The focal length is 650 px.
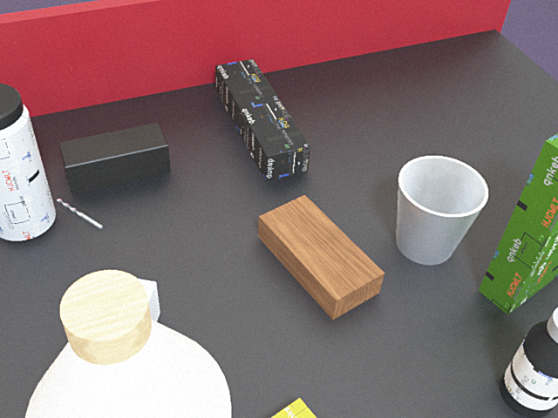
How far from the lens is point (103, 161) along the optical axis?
680 millimetres

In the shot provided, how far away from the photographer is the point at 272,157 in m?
0.703

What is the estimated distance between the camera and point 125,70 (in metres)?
0.792

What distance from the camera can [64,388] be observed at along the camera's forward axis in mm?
240

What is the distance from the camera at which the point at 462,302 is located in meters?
0.623

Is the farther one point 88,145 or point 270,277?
point 88,145

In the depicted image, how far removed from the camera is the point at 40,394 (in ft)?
0.861

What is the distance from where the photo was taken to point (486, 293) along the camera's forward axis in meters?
0.625

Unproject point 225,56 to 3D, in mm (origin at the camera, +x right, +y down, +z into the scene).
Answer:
(-69, -198, 834)

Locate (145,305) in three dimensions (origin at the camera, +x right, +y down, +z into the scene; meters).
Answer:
(-0.047, 0.034, 0.225)

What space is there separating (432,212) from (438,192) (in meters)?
0.084

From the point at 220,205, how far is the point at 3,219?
0.216 m

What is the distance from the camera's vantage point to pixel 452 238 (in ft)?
2.022

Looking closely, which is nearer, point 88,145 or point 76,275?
point 76,275

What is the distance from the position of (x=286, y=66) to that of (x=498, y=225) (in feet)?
1.186

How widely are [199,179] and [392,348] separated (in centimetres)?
28.6
